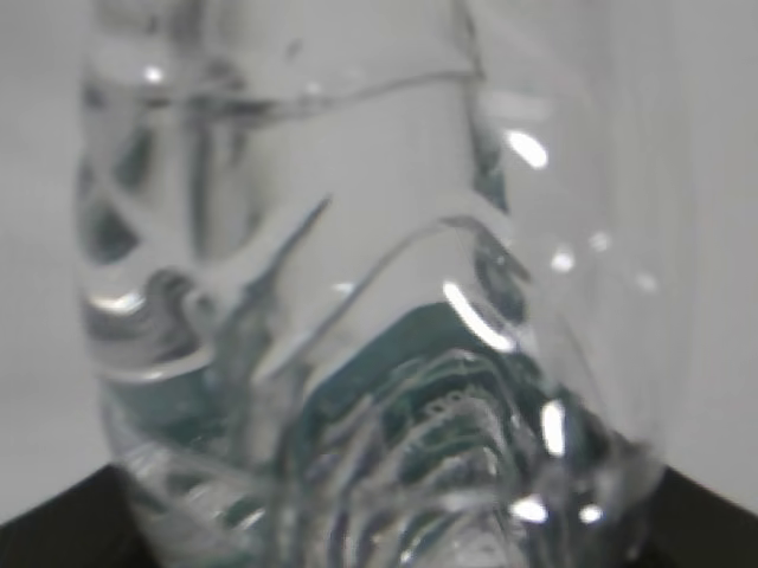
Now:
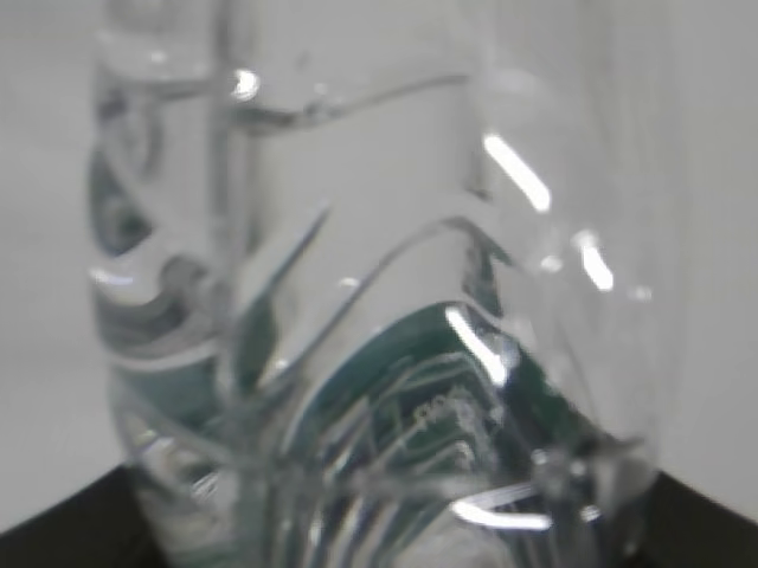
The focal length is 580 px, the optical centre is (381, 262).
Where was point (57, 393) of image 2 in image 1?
[89, 419]
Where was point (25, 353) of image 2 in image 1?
[54, 381]
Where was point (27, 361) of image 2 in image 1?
[57, 389]
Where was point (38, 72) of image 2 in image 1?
[45, 106]
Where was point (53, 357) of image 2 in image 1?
[82, 384]
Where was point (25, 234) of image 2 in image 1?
[45, 265]
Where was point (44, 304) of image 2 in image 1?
[69, 332]
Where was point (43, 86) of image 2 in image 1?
[50, 119]
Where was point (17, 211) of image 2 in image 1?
[35, 243]
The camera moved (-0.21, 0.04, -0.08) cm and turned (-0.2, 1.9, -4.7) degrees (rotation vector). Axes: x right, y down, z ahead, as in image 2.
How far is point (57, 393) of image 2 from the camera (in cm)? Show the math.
Match in image 1: (89, 419)
Lens distortion: small
Without the rotation = (89, 419) rotated by (0.2, -1.9, 4.7) degrees = (53, 394)
Parallax in x = 53 − 57 = -4 px, too small to triangulate
Depth ≈ 32.0 cm
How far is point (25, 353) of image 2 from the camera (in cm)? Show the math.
Match in image 1: (54, 381)
Lens distortion: small
Without the rotation = (54, 381) rotated by (0.2, -1.9, 4.7) degrees = (20, 353)
Parallax in x = 20 − 25 = -5 px, too small to triangulate
Depth ≈ 30.0 cm
